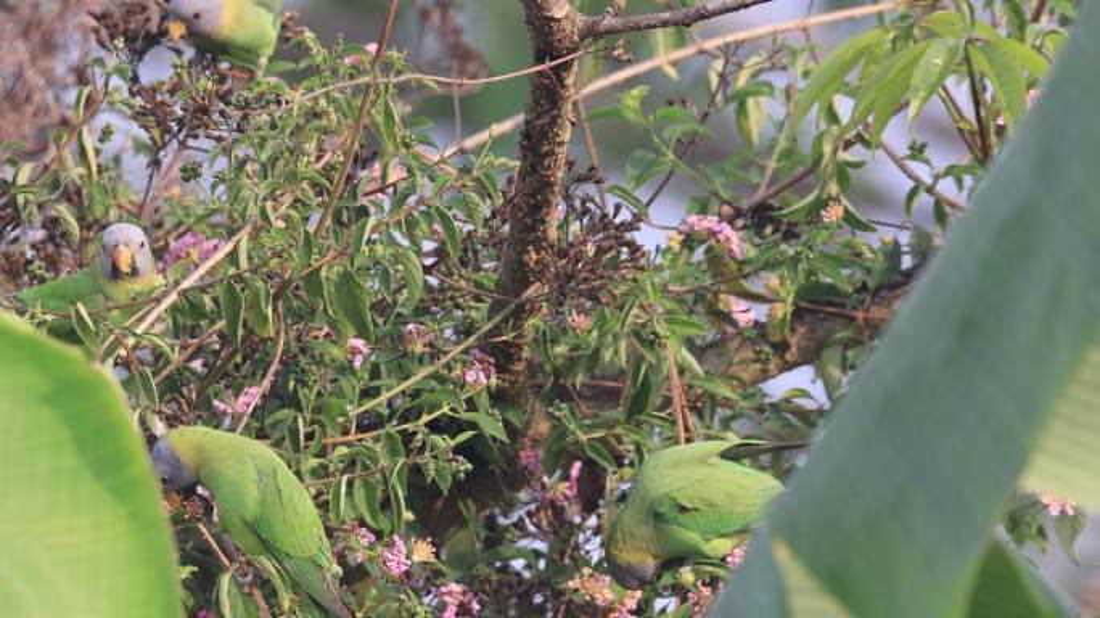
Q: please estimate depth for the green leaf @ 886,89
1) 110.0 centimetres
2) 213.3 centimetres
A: 2)
